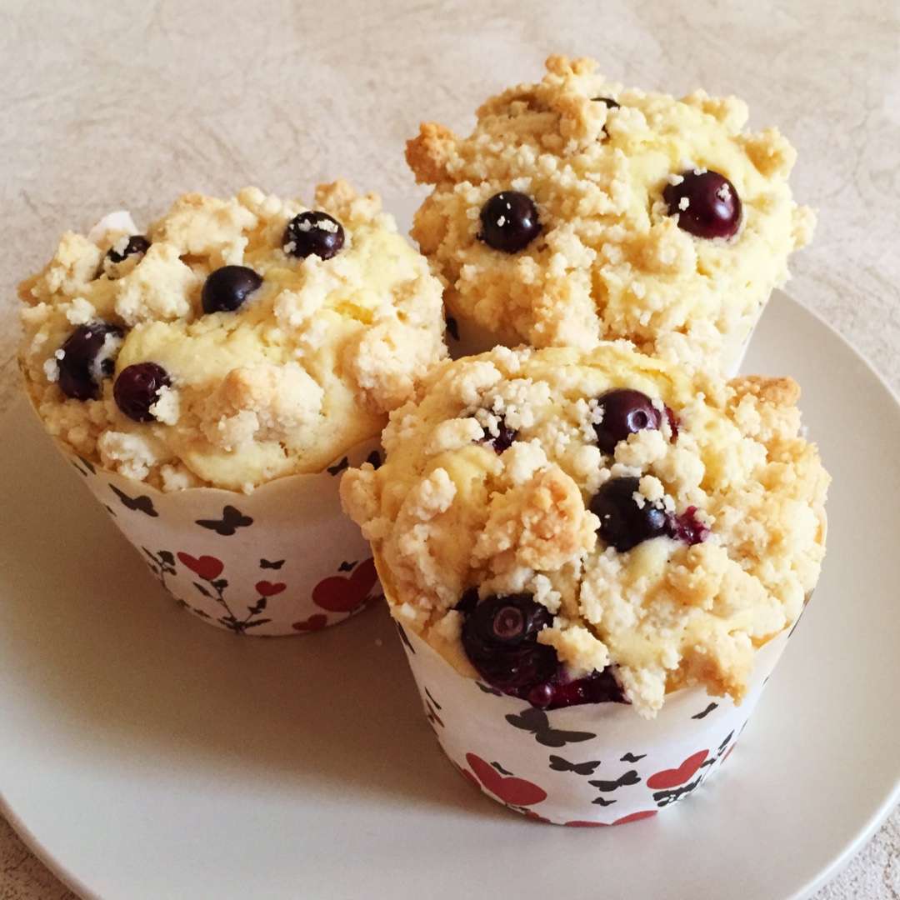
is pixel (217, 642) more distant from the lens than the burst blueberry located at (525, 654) yep
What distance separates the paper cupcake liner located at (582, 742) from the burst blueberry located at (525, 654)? Approximately 2.1 cm.
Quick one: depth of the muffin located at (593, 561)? About 21.6 cm from the camera.
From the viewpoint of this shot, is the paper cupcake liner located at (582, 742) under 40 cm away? yep
